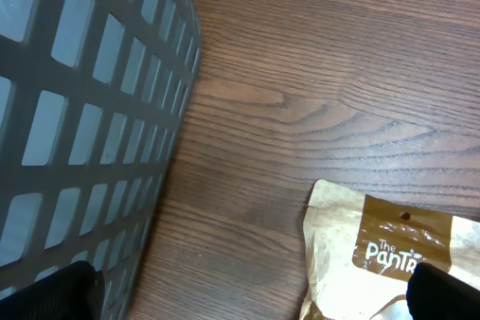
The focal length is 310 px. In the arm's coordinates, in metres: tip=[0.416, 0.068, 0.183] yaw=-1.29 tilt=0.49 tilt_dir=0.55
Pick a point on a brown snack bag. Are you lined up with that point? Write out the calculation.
Brown snack bag: pixel (371, 236)
Where the gripper would land: (272, 212)
Error right in the picture: about 0.079 m
Error up in the picture: about -0.014 m
Picture right, in the arm's axes = (cos(yaw), sin(yaw)) = (cos(-1.29), sin(-1.29)) = (0.277, -0.961)
Picture up, in the arm's axes = (-sin(yaw), cos(yaw)) = (0.961, 0.277)
Move = error right * picture right + error up * picture up = 0.079 * (0.277, -0.961) + (-0.014) * (0.961, 0.277) = (0.008, -0.080) m
Target = tip + move = (0.416, 0.068) + (0.008, -0.080) = (0.424, -0.012) m
Length of the move = sqrt(0.008^2 + (-0.080)^2) = 0.080 m
Lined up (within 0.02 m)? 0.080 >= 0.02, so no
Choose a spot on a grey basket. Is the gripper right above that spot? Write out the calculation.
Grey basket: pixel (68, 74)
Where the gripper would land: (272, 212)
Error right in the picture: about -0.067 m
Error up in the picture: about 0.069 m
Picture right, in the arm's axes = (cos(yaw), sin(yaw)) = (cos(-1.29), sin(-1.29)) = (0.277, -0.961)
Picture up, in the arm's axes = (-sin(yaw), cos(yaw)) = (0.961, 0.277)
Move = error right * picture right + error up * picture up = -0.067 * (0.277, -0.961) + 0.069 * (0.961, 0.277) = (0.048, 0.084) m
Target = tip + move = (0.416, 0.068) + (0.048, 0.084) = (0.464, 0.152) m
Length of the move = sqrt(0.048^2 + 0.084^2) = 0.097 m
Lined up (within 0.02 m)? 0.097 >= 0.02, so no
